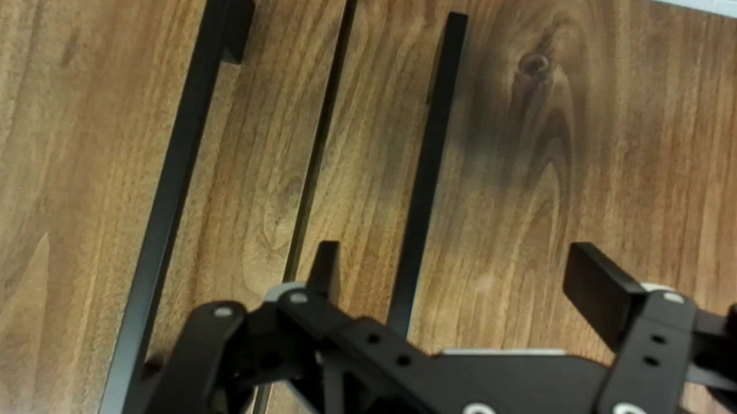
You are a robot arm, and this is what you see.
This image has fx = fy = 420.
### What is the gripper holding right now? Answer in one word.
Nothing

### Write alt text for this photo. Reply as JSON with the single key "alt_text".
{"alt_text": "A black robot gripper in front of wood-grain panels with two long black bar handles."}

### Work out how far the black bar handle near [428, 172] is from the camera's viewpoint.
approx. 0.181 metres

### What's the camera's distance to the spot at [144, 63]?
approx. 0.213 metres

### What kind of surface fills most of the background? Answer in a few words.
Brown wood-grain panels

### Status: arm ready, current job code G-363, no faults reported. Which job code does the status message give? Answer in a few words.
Job code G-363

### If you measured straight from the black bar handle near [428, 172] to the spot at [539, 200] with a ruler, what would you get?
approx. 0.069 metres

